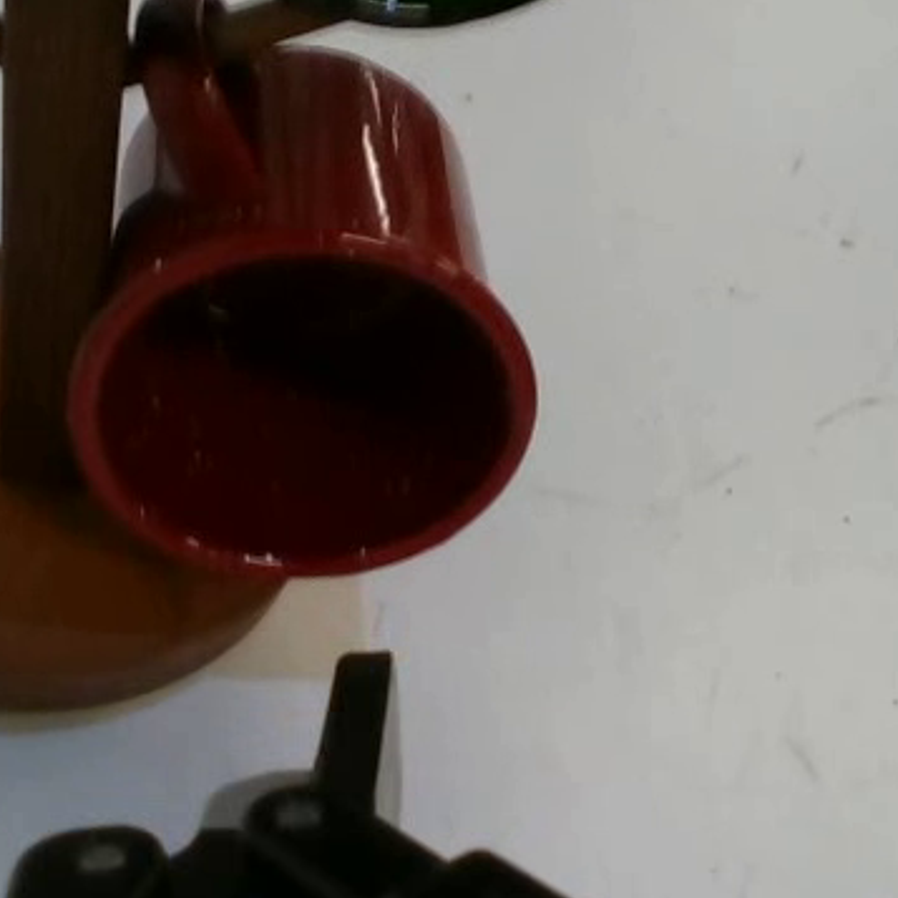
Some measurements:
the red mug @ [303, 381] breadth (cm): 8.4
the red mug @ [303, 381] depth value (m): 0.397
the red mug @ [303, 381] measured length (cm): 12.0
